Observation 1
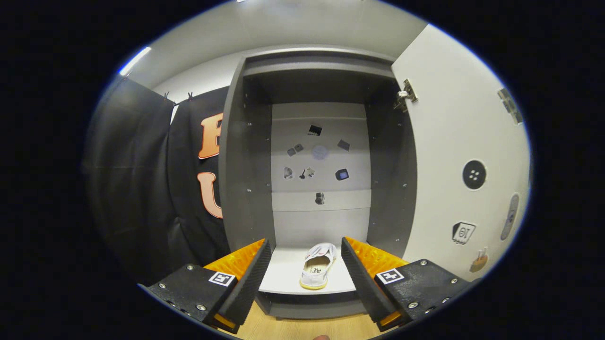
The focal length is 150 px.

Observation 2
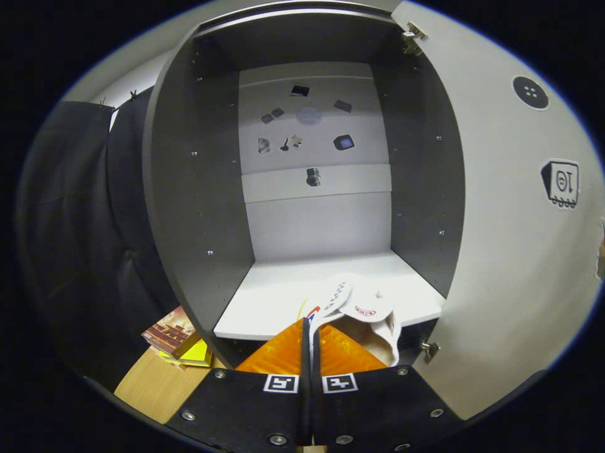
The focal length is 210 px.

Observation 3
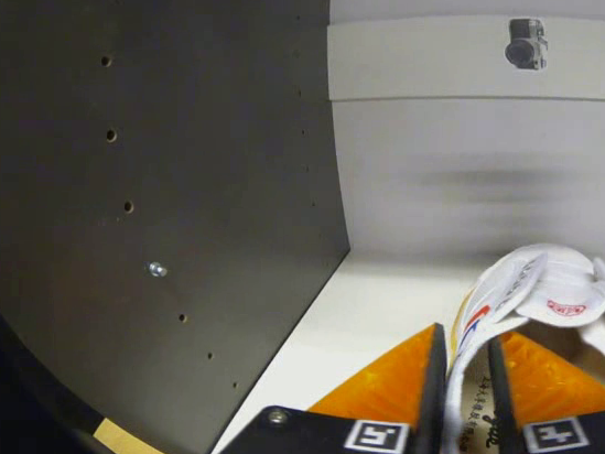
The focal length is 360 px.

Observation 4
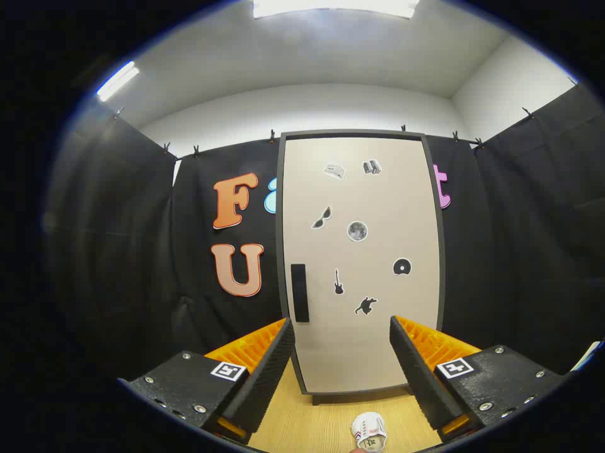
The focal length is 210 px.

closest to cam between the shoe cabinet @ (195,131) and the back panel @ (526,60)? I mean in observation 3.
the shoe cabinet
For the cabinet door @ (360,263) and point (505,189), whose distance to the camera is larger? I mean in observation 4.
point (505,189)
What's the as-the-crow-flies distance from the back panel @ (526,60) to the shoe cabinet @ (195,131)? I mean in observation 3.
231 millimetres
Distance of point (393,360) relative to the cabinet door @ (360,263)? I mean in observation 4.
290 millimetres
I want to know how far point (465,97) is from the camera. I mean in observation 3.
235 millimetres
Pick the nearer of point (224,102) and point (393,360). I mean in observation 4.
point (393,360)
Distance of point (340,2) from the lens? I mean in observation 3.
248 millimetres
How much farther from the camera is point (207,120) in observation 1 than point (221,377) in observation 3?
535 millimetres
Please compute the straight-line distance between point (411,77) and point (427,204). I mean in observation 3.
122 millimetres
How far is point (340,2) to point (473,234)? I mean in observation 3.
258 millimetres
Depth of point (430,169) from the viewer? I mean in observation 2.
262 millimetres
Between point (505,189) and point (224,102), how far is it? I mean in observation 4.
2291 millimetres
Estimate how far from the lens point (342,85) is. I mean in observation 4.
1423 millimetres
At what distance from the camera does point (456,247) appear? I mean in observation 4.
922 millimetres
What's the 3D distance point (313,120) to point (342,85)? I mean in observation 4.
612 millimetres
